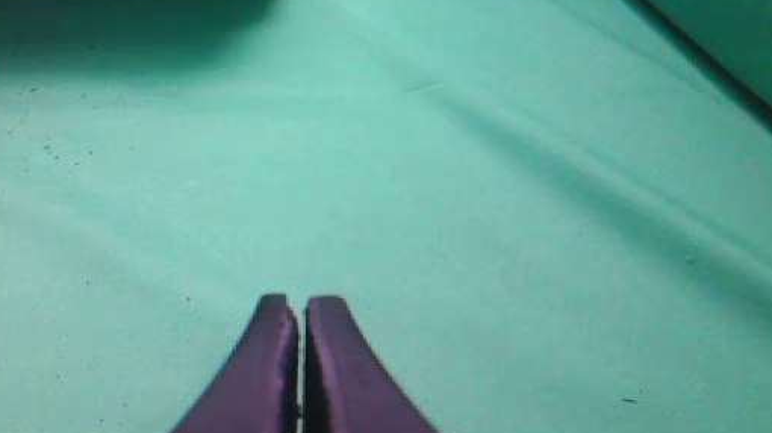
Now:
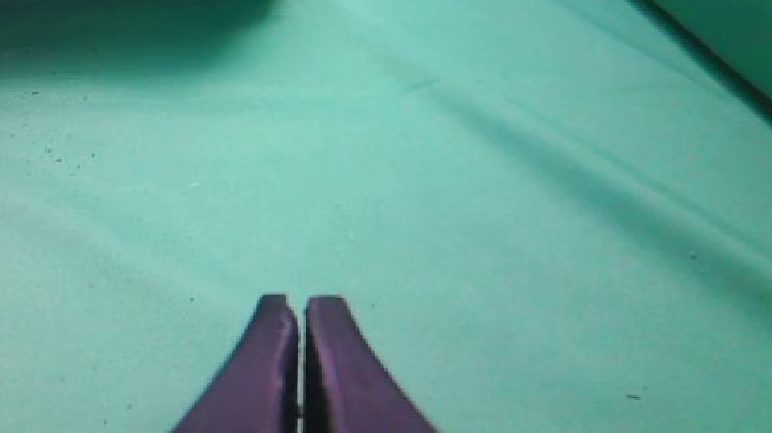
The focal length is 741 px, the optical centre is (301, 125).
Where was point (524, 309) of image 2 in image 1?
[521, 312]
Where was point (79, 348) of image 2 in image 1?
[76, 347]
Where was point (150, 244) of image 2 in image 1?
[148, 243]
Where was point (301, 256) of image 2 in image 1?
[299, 256]
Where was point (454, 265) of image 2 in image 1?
[452, 267]
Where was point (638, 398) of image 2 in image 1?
[633, 402]
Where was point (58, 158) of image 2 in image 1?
[56, 155]
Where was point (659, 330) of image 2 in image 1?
[656, 334]
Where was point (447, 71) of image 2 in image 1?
[446, 73]
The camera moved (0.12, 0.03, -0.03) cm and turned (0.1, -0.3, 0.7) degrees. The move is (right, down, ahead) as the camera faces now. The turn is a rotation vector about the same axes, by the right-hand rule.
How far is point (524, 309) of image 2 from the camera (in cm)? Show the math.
In image 1: (521, 312)
Lens distortion: small
Without the rotation = (521, 312) rotated by (-0.1, 0.3, -0.7) degrees = (528, 311)
Disparity in x = 528 - 524 = 4 px, too small to triangulate
Depth by eye ~ 28.1 cm
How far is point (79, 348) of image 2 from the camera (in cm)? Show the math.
In image 1: (76, 347)
Lens distortion: small
Without the rotation = (76, 347) rotated by (-0.1, 0.3, -0.7) degrees = (83, 351)
Disparity in x = 83 - 79 = 4 px, too small to triangulate
Depth by eye ~ 27.4 cm
